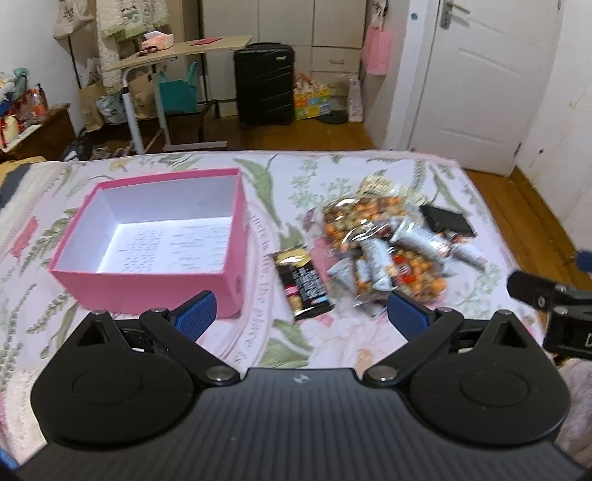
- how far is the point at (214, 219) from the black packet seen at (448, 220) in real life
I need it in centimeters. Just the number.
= 42.9
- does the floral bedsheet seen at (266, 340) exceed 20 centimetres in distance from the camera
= Yes
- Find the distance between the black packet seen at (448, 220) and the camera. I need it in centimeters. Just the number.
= 45.1
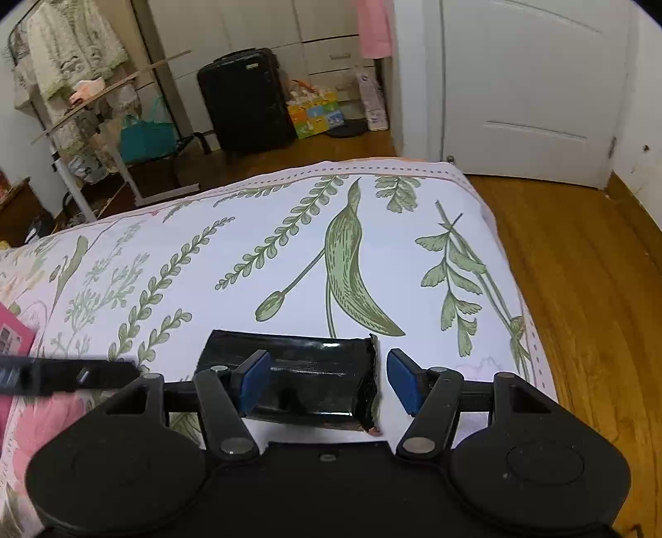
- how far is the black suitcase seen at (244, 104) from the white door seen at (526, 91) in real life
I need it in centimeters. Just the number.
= 119.1
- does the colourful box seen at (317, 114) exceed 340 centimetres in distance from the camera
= No
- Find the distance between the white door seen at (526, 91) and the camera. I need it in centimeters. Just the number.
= 73.7
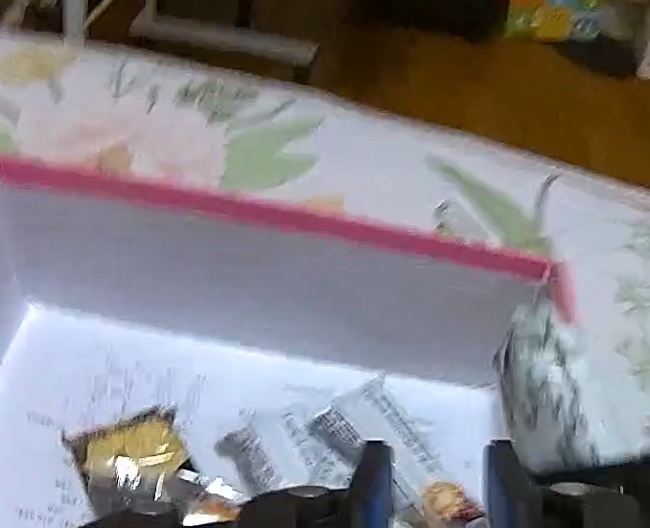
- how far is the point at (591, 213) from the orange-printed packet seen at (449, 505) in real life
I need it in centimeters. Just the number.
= 30.3
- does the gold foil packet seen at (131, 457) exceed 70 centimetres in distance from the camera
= No
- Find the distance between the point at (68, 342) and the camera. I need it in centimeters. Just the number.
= 38.2
